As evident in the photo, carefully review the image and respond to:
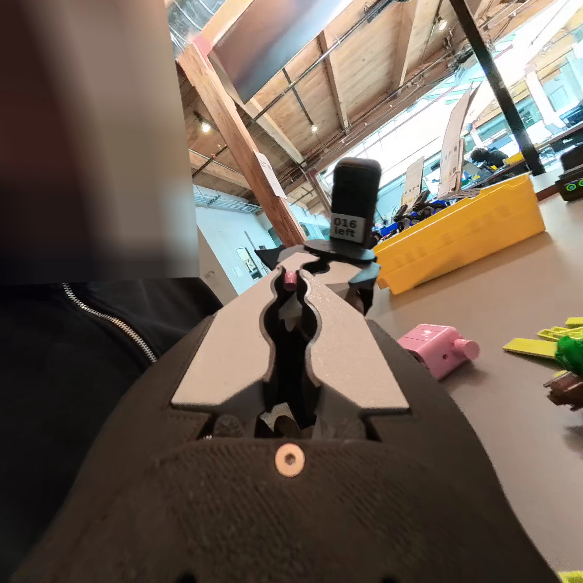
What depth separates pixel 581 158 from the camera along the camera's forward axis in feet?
1.596

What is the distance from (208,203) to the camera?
471.3 cm

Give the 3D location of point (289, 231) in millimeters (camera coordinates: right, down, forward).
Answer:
(-14, -500, 2049)

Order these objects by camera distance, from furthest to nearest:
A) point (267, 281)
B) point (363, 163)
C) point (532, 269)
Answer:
1. point (532, 269)
2. point (363, 163)
3. point (267, 281)

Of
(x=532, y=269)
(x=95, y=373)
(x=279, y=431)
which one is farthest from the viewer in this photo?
(x=532, y=269)

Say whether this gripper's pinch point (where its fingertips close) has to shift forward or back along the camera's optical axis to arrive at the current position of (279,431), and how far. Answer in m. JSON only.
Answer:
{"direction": "forward", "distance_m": 0.119}

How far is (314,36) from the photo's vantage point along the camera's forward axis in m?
2.036

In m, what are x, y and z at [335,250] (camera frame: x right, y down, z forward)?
(0.044, -0.041, 0.241)

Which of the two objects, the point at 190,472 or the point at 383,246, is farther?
the point at 383,246

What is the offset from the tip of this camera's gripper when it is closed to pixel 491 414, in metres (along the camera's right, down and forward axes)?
(0.135, 0.098, 0.013)

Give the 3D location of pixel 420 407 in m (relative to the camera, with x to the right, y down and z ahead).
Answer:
(0.034, 0.030, 0.064)

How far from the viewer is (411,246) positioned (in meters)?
0.481

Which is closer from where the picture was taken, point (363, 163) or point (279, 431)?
point (363, 163)

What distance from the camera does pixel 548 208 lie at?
0.528m

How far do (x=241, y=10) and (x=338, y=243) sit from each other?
9.045 feet

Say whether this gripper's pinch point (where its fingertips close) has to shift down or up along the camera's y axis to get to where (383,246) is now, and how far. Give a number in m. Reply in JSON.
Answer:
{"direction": "up", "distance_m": 0.112}

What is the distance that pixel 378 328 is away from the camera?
9.0 cm

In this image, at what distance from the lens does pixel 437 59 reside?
4877 mm

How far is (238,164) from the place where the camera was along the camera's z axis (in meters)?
2.034

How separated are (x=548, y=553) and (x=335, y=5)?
9.841 ft

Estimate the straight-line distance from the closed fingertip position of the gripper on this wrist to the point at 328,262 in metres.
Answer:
0.070

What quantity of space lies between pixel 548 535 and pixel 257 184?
86.13 inches

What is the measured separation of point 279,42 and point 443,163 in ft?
5.886

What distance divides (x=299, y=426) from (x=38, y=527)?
0.213 metres

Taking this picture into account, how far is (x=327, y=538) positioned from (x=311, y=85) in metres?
5.194

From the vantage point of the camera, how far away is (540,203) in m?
0.597

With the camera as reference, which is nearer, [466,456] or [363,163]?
[466,456]
